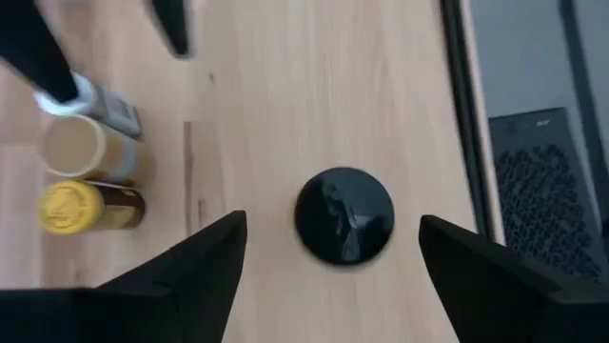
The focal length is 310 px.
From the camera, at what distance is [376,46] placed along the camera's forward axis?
0.871 feet

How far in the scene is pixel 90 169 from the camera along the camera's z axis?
0.28 m

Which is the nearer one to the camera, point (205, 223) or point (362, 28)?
point (362, 28)

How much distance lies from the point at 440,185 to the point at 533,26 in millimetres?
1459

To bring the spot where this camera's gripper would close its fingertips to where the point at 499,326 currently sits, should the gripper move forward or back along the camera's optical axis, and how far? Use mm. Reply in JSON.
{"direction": "back", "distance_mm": 39}

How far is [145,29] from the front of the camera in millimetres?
410

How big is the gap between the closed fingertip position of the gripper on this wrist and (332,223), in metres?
0.02

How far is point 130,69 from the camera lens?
0.40m

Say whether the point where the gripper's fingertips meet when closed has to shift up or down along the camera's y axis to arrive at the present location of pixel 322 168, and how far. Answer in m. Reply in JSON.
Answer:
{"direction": "up", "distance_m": 0.024}

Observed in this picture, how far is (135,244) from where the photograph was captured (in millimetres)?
374

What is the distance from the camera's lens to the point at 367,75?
0.857 feet

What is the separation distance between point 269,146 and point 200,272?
18.5 centimetres

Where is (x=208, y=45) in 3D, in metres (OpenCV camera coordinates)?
(-0.131, -0.173, 0.411)

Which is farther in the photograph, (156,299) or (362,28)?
(362,28)

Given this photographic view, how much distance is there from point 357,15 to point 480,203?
27.4cm

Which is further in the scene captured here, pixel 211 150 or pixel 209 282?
pixel 211 150

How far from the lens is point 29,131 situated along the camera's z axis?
1.263 ft

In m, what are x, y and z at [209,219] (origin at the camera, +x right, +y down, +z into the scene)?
(-0.120, 0.055, 0.382)

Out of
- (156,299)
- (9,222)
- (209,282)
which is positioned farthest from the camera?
(9,222)

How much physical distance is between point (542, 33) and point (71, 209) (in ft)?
5.47

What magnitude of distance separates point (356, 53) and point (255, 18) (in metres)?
0.09

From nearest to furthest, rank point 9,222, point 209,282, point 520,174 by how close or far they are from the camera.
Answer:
point 209,282
point 9,222
point 520,174

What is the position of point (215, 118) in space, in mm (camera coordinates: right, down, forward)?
(-118, -73, 399)

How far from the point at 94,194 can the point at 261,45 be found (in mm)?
201

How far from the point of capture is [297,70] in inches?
10.17

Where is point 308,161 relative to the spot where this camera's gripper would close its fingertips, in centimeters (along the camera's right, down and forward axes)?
(-0.9, -2.9, 13.9)

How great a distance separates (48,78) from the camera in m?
0.10
